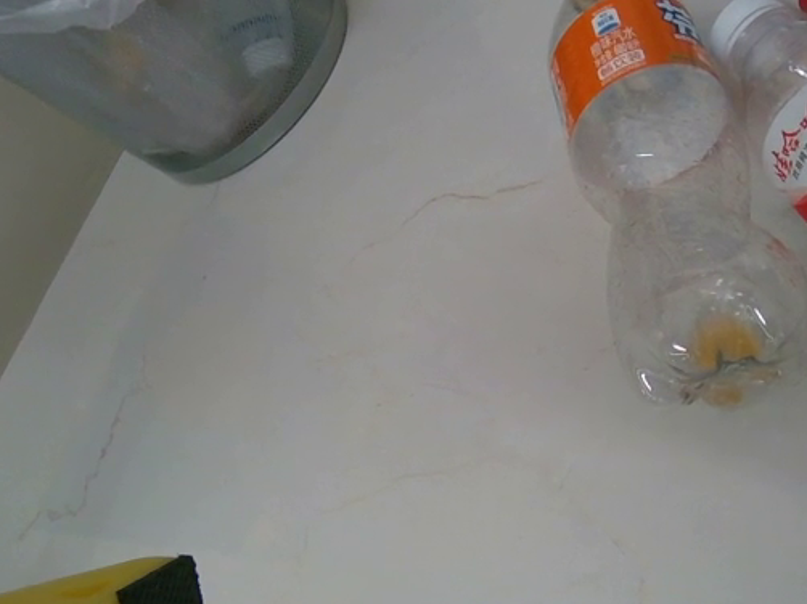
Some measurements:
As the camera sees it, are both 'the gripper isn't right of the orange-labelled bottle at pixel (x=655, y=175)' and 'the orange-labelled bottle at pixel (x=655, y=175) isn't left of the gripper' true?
Yes
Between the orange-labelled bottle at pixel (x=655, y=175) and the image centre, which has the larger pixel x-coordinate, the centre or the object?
The object
